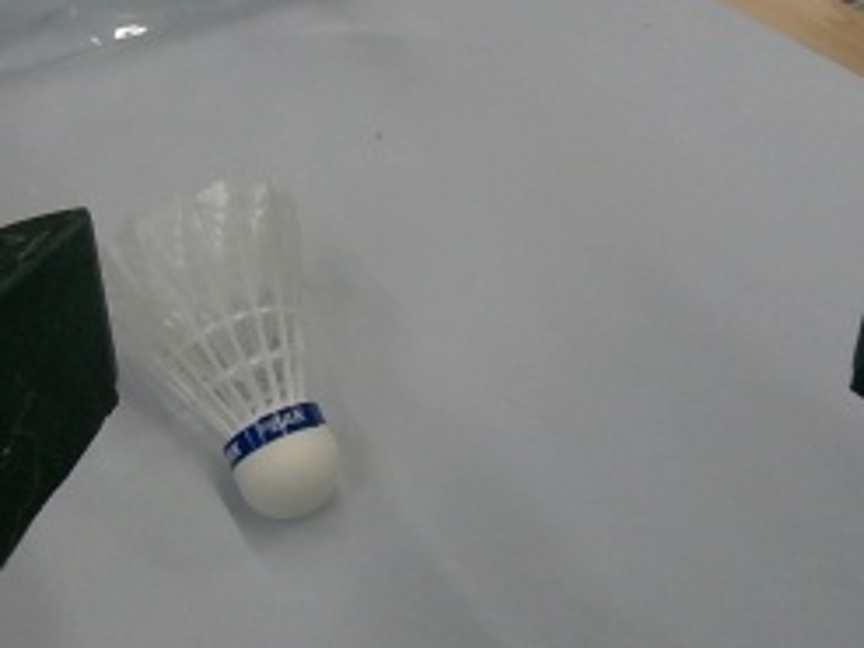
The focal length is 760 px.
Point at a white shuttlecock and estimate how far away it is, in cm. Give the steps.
Pixel: (204, 260)
Endpoints: (193, 202), (245, 499)
Apparent size = √((245 - 193)² + (499 - 202)²) = 302 px
Physical size ≈ 7.4 cm
Depth = focal length · physical size / apparent size = 760 · 7.4 / 302 = 18.6 cm
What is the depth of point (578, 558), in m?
0.189
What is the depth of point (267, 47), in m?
0.337
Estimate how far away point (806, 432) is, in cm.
21.7
